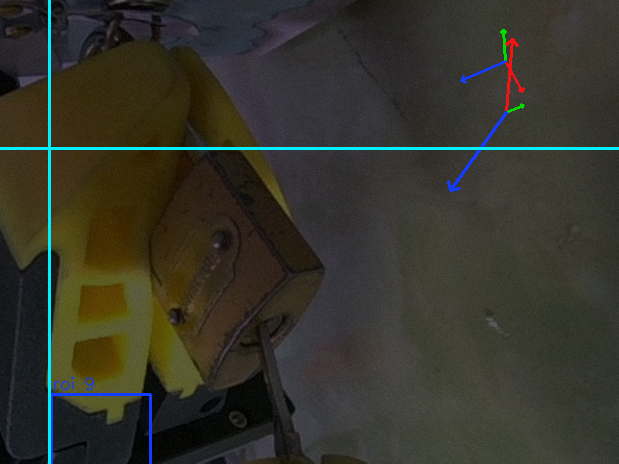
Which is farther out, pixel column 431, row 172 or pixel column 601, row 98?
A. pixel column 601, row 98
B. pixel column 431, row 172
B
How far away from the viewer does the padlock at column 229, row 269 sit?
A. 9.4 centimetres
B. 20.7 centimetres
A
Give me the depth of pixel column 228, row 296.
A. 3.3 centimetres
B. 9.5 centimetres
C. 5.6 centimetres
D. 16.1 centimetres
B
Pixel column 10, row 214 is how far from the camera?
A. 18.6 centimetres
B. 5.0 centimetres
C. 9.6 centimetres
C
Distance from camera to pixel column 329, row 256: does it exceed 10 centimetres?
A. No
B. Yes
B
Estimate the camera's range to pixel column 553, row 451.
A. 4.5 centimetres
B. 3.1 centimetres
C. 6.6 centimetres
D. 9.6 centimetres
D
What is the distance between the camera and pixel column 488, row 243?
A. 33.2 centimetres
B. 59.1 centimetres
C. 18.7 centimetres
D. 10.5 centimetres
D
